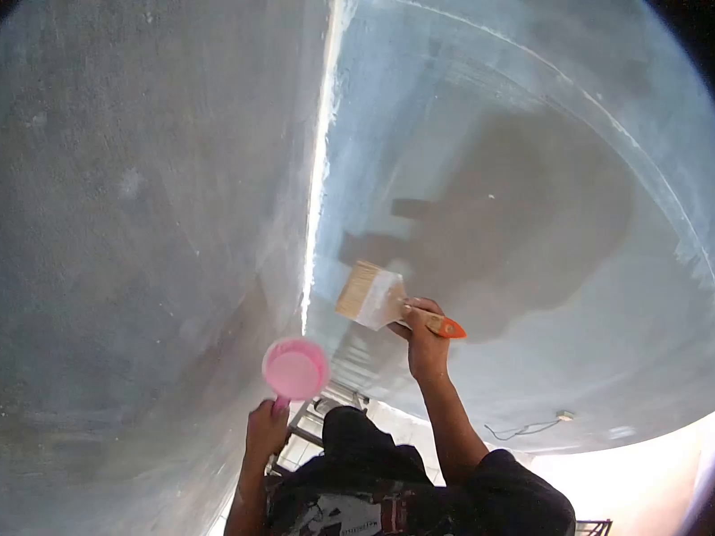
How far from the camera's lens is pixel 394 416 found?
2102mm

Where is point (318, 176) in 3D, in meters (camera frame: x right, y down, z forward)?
(-0.087, -0.214, 0.617)

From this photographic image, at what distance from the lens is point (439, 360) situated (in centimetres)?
38.8

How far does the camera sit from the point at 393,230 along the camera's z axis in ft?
2.133

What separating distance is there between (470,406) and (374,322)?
47.77 inches

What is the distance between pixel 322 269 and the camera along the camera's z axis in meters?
0.929

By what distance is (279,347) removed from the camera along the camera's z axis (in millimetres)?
559

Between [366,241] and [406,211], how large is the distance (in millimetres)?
157

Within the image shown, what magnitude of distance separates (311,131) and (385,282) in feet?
1.047

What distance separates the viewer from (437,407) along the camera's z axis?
381mm

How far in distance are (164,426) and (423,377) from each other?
1.569 ft

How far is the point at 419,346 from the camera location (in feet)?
1.297

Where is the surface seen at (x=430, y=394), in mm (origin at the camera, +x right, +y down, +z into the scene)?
(118, 194, 388)

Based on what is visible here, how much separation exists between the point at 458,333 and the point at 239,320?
452 mm

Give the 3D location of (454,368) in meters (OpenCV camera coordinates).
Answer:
(0.405, 0.404, 1.030)

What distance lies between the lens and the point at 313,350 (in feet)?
1.937

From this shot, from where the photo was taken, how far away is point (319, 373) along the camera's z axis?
1.939ft
